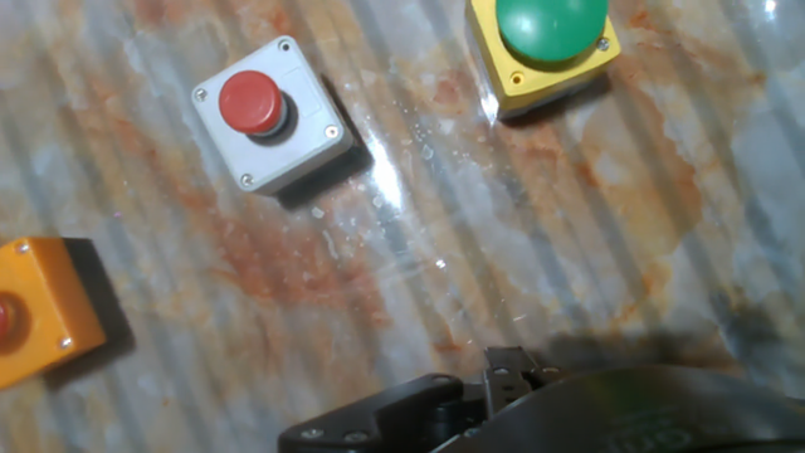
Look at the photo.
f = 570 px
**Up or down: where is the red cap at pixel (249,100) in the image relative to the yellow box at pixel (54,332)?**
Up

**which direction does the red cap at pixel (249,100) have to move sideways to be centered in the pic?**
Right

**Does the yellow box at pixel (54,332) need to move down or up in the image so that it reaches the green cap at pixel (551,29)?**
Up

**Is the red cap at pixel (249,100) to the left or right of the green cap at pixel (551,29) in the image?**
Left

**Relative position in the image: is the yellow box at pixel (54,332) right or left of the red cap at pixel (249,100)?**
Left

